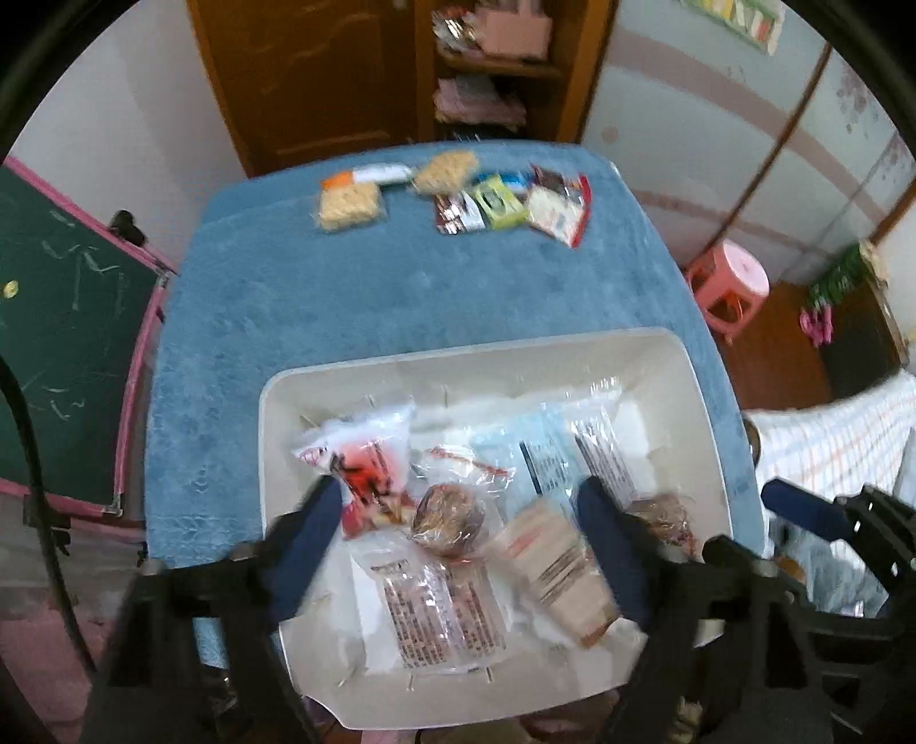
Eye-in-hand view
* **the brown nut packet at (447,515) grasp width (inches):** 1.8
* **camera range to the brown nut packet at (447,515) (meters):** 0.227
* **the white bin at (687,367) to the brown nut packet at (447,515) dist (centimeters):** 21.2
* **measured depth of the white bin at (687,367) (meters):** 0.230
